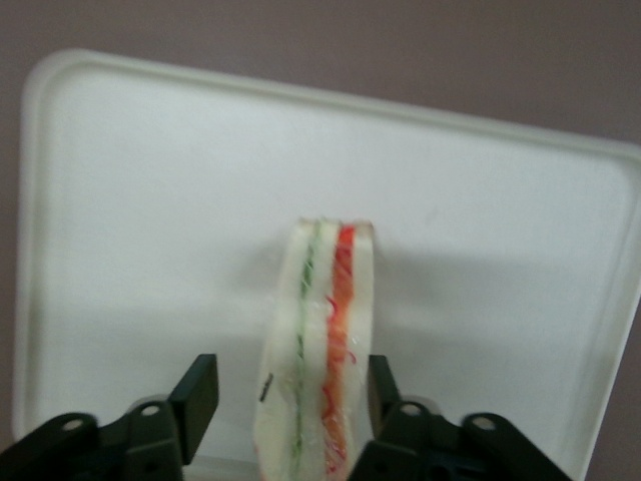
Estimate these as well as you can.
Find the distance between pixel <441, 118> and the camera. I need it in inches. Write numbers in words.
Nine inches.

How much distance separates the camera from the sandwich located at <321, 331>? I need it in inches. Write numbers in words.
Eight inches.

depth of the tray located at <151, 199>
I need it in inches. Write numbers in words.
Nine inches.

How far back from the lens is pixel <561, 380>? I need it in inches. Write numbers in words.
Ten inches.

